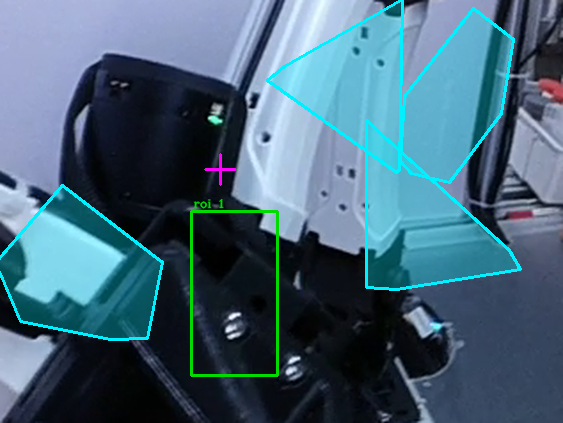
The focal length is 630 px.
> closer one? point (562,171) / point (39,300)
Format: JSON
{"result": "point (39,300)"}
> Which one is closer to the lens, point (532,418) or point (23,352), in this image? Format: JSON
{"result": "point (23,352)"}
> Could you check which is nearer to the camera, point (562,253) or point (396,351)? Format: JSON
{"result": "point (396,351)"}
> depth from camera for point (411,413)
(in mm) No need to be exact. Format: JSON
{"result_mm": 517}
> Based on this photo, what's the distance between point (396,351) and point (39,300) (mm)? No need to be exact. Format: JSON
{"result_mm": 482}
